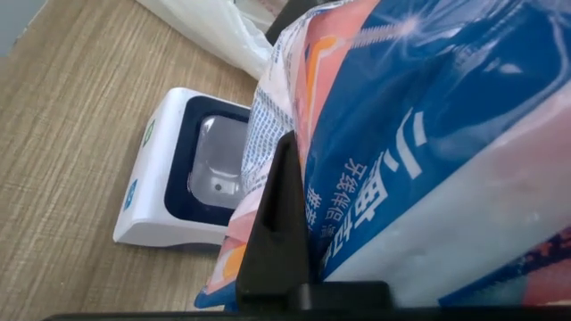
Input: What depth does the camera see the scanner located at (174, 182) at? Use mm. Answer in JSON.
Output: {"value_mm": 153}
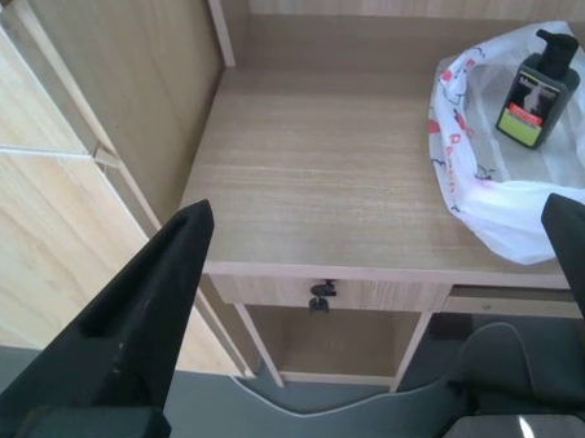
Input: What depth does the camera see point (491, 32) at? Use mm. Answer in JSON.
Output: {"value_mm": 668}
